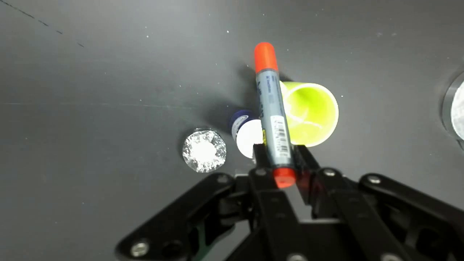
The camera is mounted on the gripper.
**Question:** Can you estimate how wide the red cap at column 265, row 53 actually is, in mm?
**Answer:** ~16mm

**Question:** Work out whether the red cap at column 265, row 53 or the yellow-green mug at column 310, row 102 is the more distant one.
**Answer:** the yellow-green mug

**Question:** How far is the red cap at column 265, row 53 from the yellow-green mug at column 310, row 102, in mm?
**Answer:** ~231mm

